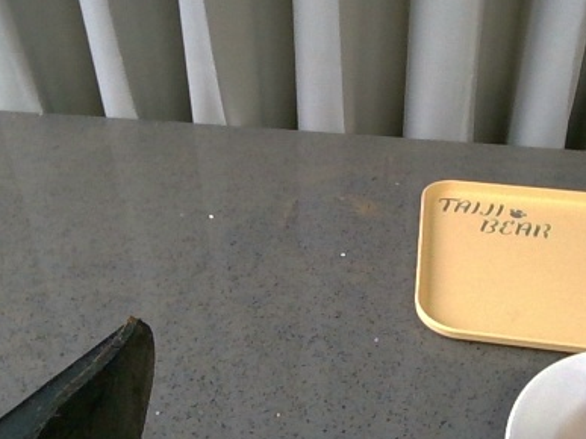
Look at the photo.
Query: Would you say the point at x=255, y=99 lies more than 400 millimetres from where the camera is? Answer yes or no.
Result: Yes.
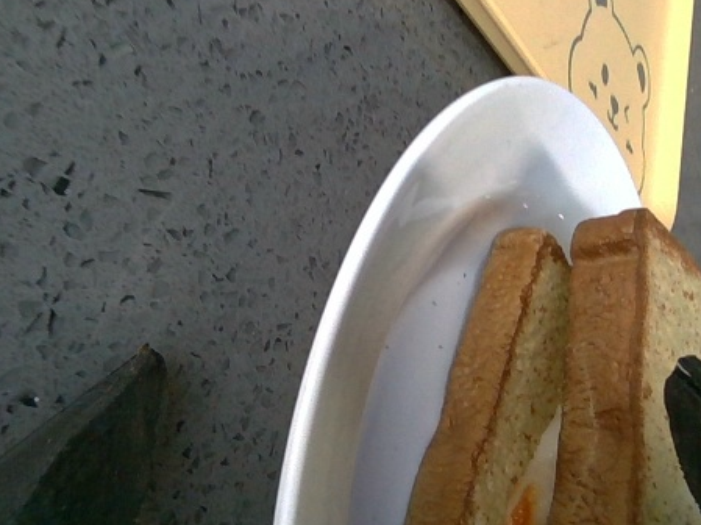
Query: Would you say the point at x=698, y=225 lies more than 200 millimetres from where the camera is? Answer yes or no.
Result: Yes.
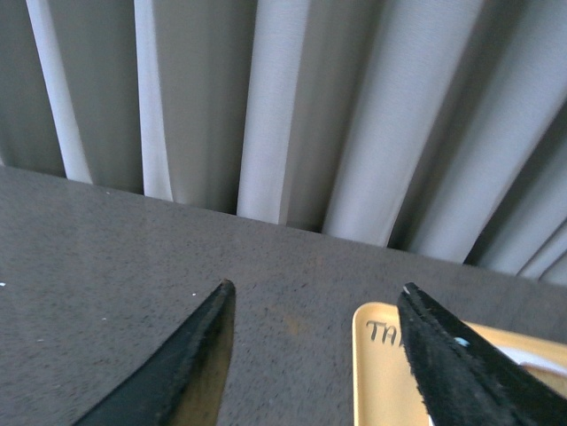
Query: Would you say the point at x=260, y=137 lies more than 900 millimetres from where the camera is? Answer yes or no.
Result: No.
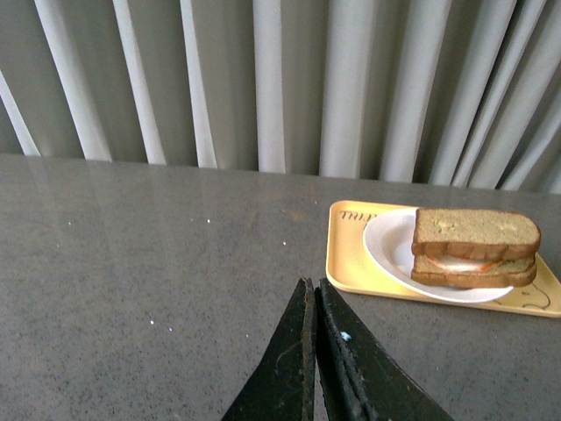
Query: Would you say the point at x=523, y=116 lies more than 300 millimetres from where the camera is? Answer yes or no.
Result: Yes.
